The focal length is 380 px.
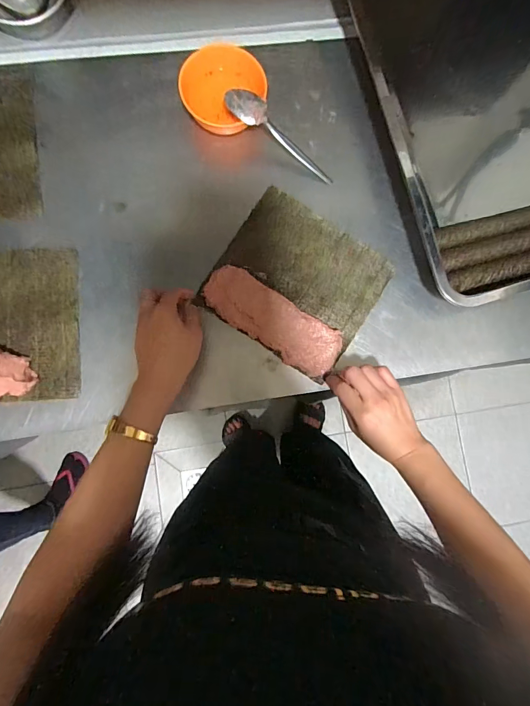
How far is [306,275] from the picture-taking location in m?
0.491

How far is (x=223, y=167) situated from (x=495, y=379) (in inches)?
49.02

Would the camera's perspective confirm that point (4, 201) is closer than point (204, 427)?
Yes

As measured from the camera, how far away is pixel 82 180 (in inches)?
18.69

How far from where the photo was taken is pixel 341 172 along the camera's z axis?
1.666ft

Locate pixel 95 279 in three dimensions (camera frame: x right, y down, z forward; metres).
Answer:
(-0.209, -0.090, 0.465)

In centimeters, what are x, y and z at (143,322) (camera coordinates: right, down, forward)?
(-13.3, -3.3, 41.1)

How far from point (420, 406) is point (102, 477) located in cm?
120.5

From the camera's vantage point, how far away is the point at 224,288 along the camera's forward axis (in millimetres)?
469

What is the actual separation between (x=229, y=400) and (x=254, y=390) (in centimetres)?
3.5

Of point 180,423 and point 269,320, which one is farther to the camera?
point 180,423

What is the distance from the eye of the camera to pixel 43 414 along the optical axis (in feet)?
1.481

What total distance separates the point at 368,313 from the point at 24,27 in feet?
1.954

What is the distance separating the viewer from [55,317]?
460mm

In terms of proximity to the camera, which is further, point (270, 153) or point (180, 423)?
point (180, 423)

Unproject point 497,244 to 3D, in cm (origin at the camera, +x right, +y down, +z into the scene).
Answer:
(29.7, -13.9, 48.2)

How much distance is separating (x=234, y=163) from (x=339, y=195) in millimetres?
145

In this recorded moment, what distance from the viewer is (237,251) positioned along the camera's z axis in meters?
0.489

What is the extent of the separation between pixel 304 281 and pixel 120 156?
0.282m

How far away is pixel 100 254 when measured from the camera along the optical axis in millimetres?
467

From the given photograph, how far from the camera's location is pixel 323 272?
0.494m
